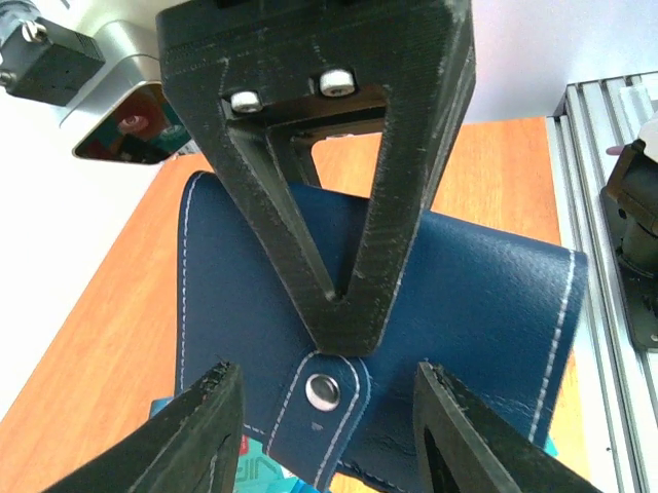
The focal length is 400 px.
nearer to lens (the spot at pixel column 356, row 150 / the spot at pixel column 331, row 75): spot at pixel column 331, row 75
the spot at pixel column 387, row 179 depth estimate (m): 0.083
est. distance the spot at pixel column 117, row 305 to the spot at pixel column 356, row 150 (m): 0.446
